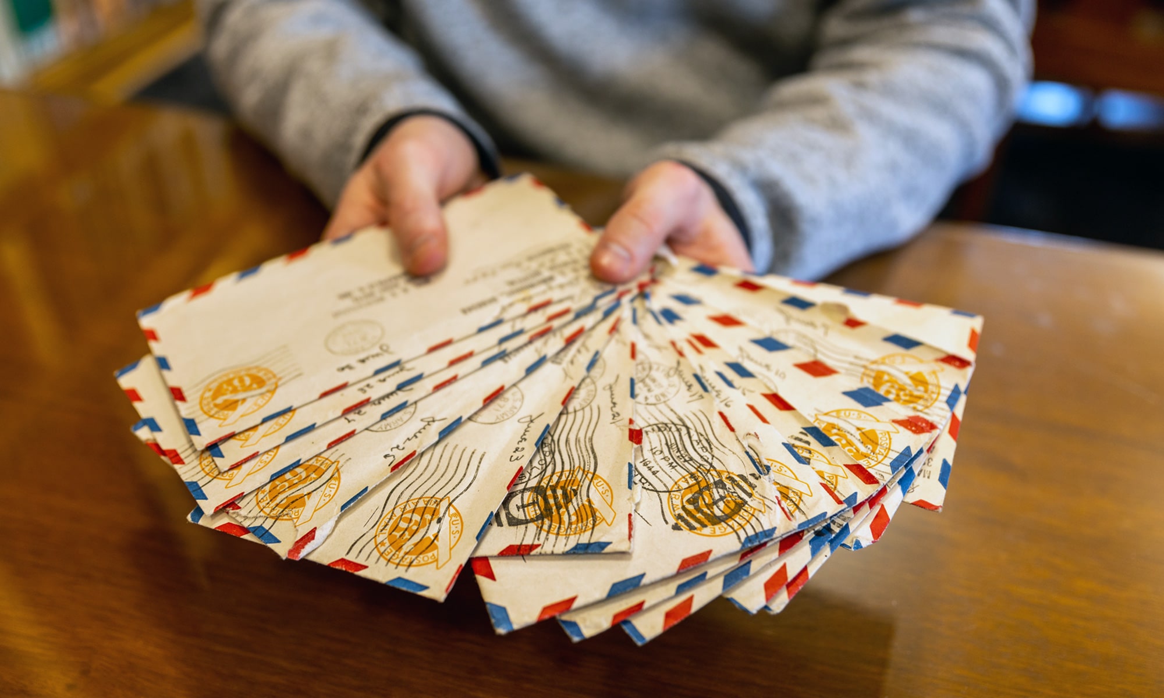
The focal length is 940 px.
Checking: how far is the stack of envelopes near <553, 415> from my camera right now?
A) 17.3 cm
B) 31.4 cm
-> B) 31.4 cm
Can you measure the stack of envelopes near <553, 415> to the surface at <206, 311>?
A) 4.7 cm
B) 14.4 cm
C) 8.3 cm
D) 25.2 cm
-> B) 14.4 cm
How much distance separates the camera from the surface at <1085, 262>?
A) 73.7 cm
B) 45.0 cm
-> B) 45.0 cm
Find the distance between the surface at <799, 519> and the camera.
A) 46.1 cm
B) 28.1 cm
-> B) 28.1 cm
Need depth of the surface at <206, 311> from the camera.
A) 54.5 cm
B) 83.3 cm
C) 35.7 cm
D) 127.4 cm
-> C) 35.7 cm
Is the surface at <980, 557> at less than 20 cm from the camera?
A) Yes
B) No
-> B) No
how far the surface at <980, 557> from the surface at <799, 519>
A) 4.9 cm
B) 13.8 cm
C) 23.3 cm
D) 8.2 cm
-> D) 8.2 cm
